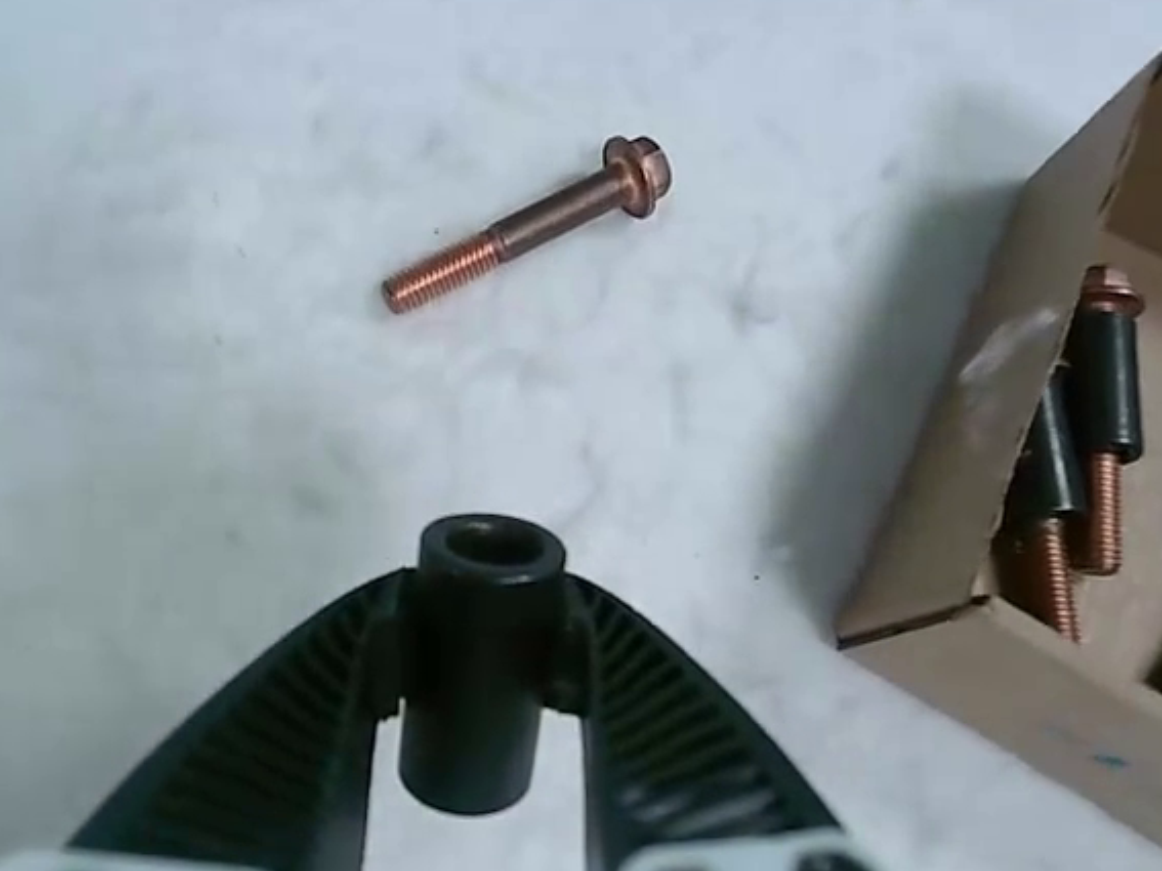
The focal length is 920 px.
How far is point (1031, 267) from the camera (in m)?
0.21
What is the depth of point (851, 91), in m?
0.25
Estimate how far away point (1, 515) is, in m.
0.19
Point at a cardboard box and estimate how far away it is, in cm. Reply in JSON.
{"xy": [927, 619], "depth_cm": 16.9}
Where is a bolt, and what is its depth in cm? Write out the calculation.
Position in the image: (632, 179)
Edge pixels: (440, 296), (665, 154)
Apparent size = √((665 - 440)² + (296 - 154)²) = 266 px
Physical size ≈ 6.4 cm
Distance from the camera = focal length · physical size / apparent size = 920 · 6.4 / 266 = 22.1 cm
